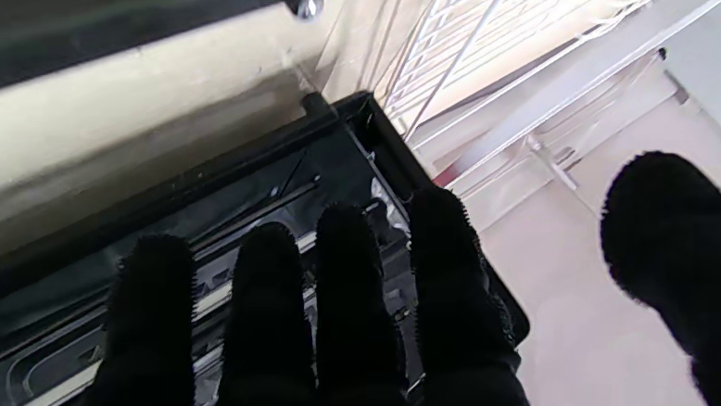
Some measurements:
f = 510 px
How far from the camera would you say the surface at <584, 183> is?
It's 0.733 meters away.
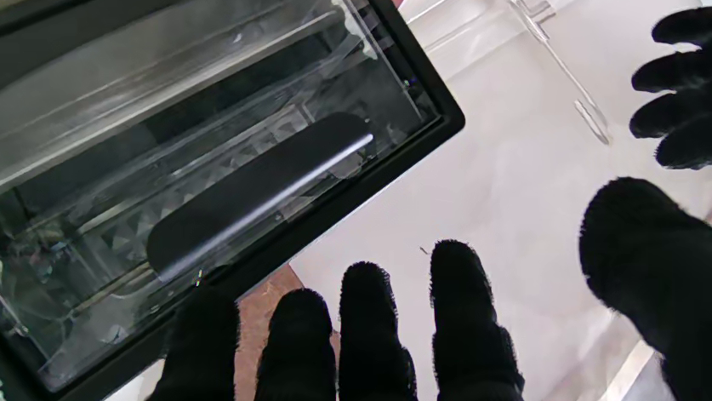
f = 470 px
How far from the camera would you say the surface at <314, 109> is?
It's 0.278 meters away.
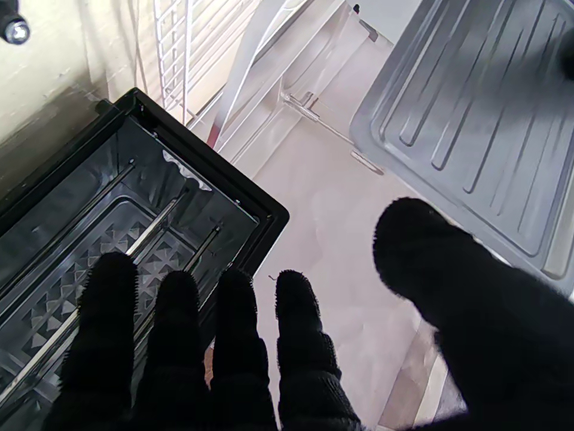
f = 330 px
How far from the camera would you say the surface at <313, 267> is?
It's 0.635 meters away.
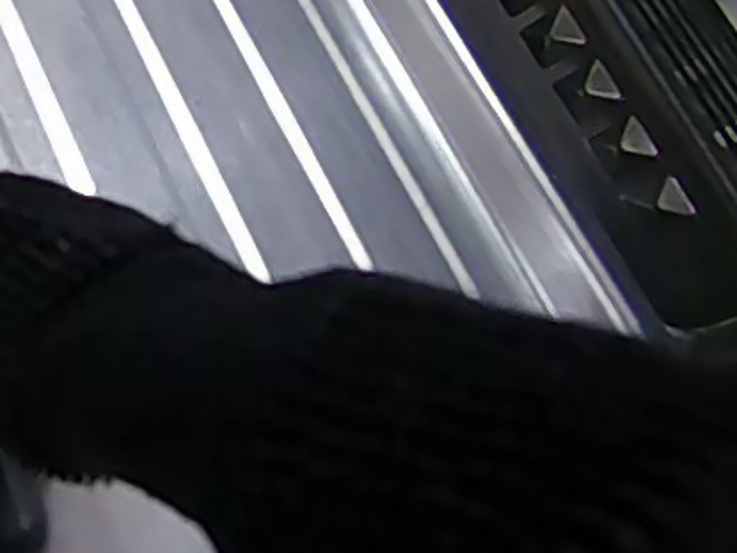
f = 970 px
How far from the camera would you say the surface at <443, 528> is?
It's 0.067 meters away.
